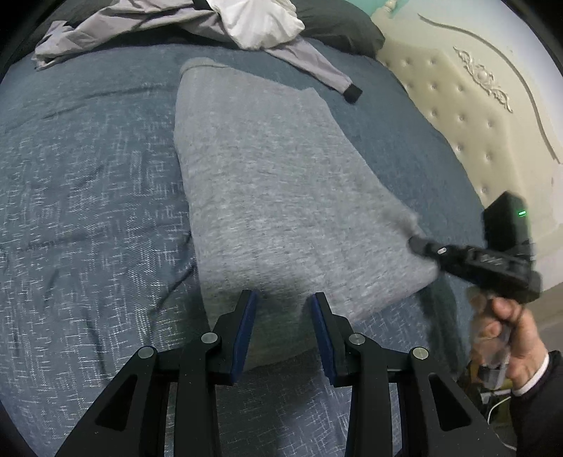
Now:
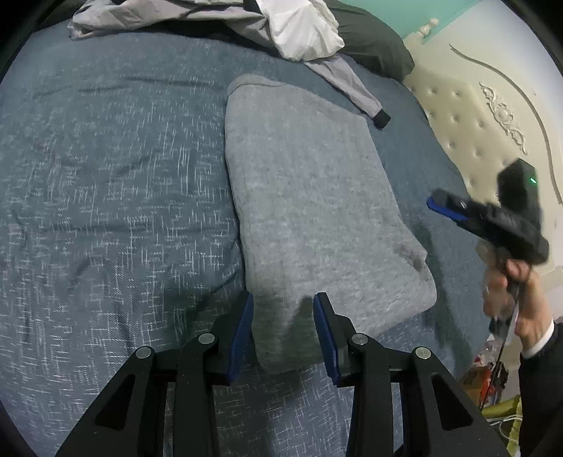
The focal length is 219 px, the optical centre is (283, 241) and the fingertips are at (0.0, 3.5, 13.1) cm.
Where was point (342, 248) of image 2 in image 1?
[303, 223]
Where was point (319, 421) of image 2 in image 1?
[306, 420]
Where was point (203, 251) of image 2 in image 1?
[158, 248]
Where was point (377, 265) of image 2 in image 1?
[351, 240]
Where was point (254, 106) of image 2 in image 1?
[195, 86]
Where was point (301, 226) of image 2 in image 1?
[245, 204]
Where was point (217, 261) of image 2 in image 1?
[172, 256]
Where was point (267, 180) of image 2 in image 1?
[207, 159]
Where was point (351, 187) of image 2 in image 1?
[313, 155]
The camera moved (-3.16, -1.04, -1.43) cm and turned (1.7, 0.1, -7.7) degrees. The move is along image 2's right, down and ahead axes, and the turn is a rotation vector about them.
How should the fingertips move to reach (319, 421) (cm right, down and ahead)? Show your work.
Match in image 1: (306, 420)
Lens distortion: too large to triangulate
Estimated depth ≈ 13.7 cm
Right of the camera ≈ 3.1 cm
Down from the camera ≈ 15.3 cm
Offset = (right, down, depth) − fingertips = (3.1, 15.3, 13.7) − (0.0, 3.5, 13.1) = (3.1, 11.8, 0.6) cm
If I closed now, would that point be between the fingertips? no
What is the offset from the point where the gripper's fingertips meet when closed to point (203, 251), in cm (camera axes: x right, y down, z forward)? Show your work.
Match in image 1: (158, 248)
Lens distortion: too large to triangulate
Estimated depth ≈ 15.2 cm
Right of the camera ≈ -5.8 cm
Down from the camera ≈ 0.7 cm
Offset = (right, down, depth) − fingertips = (-5.8, 0.7, 15.2) − (0.0, 3.5, 13.1) = (-5.8, -2.8, 2.1) cm
If I closed now, would that point be between the fingertips? no
